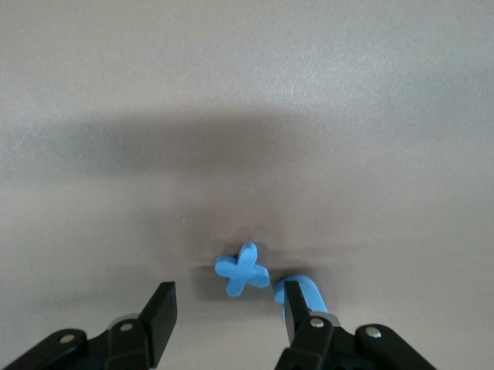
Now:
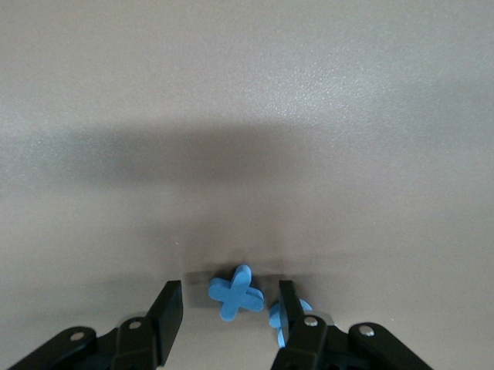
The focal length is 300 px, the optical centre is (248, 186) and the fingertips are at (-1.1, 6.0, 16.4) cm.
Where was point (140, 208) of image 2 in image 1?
[142, 196]
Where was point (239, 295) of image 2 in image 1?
[246, 271]
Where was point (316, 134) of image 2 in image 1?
[319, 123]
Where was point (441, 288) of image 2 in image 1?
[442, 280]
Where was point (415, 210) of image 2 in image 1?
[417, 203]
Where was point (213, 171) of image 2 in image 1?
[215, 159]
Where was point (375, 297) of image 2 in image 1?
[378, 285]
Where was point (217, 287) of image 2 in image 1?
[223, 263]
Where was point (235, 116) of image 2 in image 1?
[237, 104]
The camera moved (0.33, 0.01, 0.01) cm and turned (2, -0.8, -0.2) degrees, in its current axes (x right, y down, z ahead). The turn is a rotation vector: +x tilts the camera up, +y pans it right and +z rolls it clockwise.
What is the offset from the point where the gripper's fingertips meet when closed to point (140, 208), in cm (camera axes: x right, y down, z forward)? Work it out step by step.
Same point in image 1: (142, 196)
Lens distortion: small
With the camera's turn undone = (142, 196) rotated by (-2, 0.8, 0.2) degrees = (146, 206)
Shift in x = 146 − 140 = 6 px, too small to triangulate
Depth by eye ≈ 15.4 cm
Right of the camera = (x − centre x) × depth ÷ focal length = (140 − 248) × 15.4 ÷ 300 = -5.5 cm
Down from the camera = (y − centre y) × depth ÷ focal length = (208 − 186) × 15.4 ÷ 300 = 1.1 cm
From the fingertips = (right, down, depth) − fingertips = (-5.5, 1.1, 15.4) − (-1.1, 6.0, 16.4) = (-4.4, -4.9, -1.0) cm
Would the fingertips close on that exact spot? no
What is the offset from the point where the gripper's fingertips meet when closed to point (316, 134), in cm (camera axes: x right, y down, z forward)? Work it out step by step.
Same point in image 1: (319, 123)
Lens distortion: small
With the camera's turn undone = (319, 123) rotated by (-2, 0.8, 0.2) degrees = (323, 134)
Shift in x = 323 − 316 = 7 px, too small to triangulate
Depth by eye ≈ 14.5 cm
Right of the camera = (x − centre x) × depth ÷ focal length = (316 − 248) × 14.5 ÷ 300 = 3.3 cm
Down from the camera = (y − centre y) × depth ÷ focal length = (134 − 186) × 14.5 ÷ 300 = -2.5 cm
From the fingertips = (right, down, depth) − fingertips = (3.3, -2.5, 14.5) − (-1.1, 6.0, 16.4) = (4.4, -8.5, -1.9) cm
Would the fingertips close on that exact spot? no
